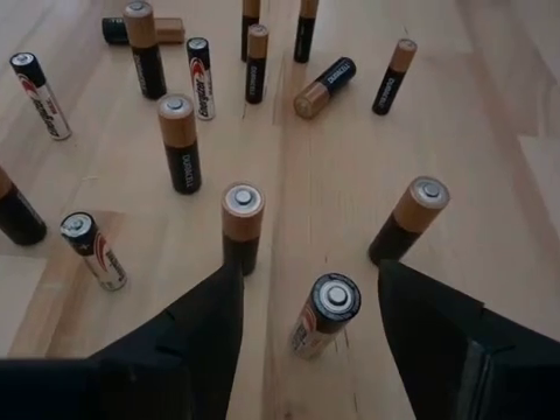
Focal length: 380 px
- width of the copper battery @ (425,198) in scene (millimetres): 13
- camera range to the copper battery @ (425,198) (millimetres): 129
